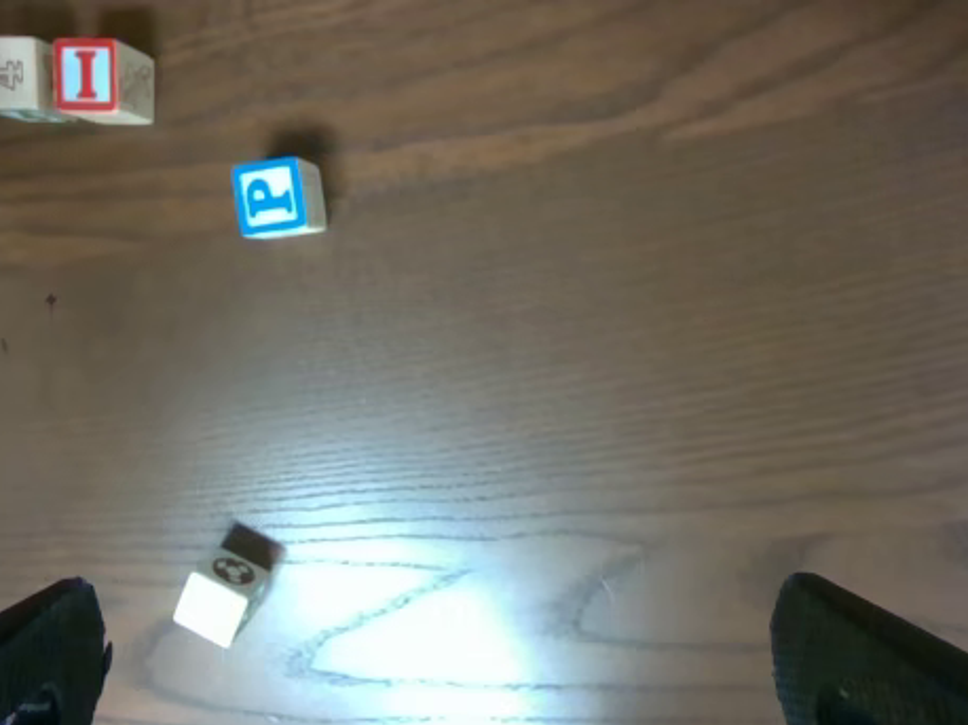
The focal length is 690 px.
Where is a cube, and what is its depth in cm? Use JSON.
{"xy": [280, 197], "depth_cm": 28.6}
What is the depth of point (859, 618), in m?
0.078
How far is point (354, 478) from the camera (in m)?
0.336
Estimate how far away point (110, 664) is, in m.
0.388
